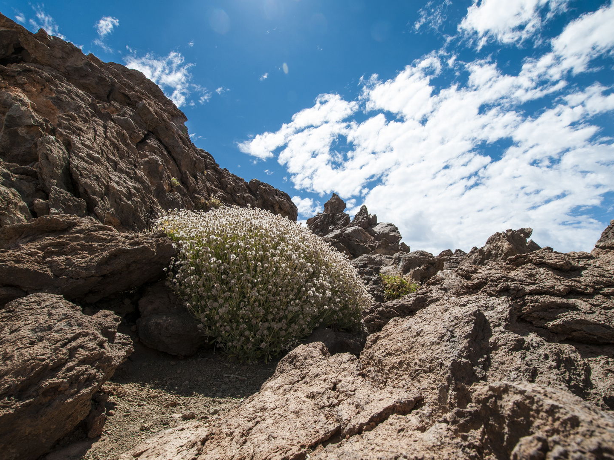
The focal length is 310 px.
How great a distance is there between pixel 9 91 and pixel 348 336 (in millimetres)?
10404

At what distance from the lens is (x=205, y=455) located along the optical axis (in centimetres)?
247

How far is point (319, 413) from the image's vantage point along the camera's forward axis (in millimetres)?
2481

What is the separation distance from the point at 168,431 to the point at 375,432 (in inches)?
91.8

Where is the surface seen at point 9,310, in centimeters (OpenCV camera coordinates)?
(-342, 93, 374)

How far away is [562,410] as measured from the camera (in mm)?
1338

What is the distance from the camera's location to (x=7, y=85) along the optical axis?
27.7 feet

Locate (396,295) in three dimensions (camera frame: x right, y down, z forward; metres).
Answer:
(2.80, 2.05, 9.52)

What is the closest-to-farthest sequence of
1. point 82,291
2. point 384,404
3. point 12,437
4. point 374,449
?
point 374,449, point 384,404, point 12,437, point 82,291

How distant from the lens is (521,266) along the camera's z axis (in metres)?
4.09

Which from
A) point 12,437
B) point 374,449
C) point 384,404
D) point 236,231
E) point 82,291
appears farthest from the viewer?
point 236,231

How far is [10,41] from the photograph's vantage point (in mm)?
11389

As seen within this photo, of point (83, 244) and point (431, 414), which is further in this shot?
point (83, 244)

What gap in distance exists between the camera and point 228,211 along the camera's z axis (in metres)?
8.57

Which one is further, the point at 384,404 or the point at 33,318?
the point at 33,318

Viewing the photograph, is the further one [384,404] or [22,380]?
[22,380]

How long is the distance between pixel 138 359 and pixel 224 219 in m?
3.08

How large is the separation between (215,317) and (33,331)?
2215 mm

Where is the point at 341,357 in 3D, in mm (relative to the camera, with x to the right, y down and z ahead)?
(387, 1405, 3384)

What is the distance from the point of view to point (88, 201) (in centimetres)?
773

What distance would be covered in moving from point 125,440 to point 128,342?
1.19 metres

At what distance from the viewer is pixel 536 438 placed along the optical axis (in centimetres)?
132

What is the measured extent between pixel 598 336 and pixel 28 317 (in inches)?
232
